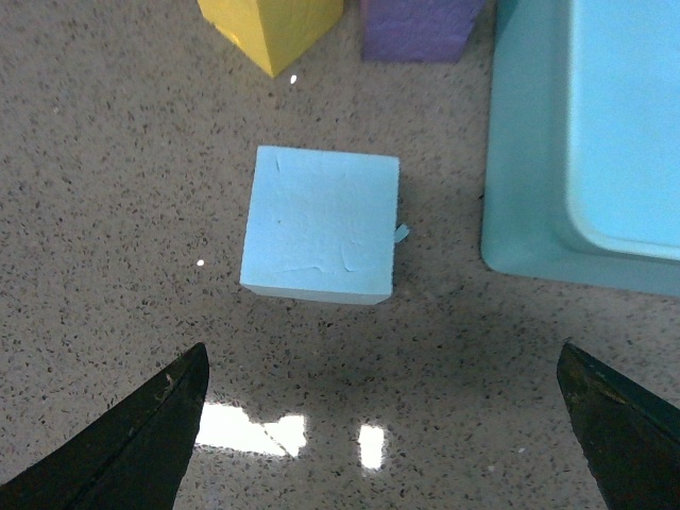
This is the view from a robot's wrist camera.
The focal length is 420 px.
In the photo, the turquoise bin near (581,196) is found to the right of the gripper.
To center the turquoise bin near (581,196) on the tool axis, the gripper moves 6.4 cm to the right and 2.3 cm up.
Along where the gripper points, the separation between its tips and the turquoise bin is 4.3 cm.
